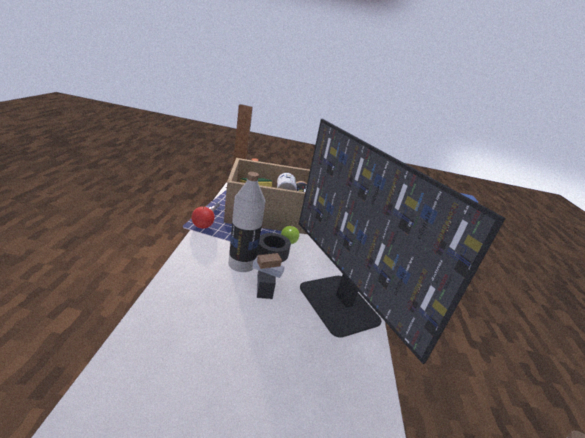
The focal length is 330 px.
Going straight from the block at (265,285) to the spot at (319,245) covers 9 inches.
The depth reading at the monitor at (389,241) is 30 inches.
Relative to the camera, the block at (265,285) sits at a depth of 37 inches.
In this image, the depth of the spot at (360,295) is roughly 40 inches.
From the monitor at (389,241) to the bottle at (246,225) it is 16 inches.
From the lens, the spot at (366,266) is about 34 inches away.
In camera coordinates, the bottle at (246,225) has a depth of 38 inches.
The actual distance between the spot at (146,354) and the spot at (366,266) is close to 22 inches.
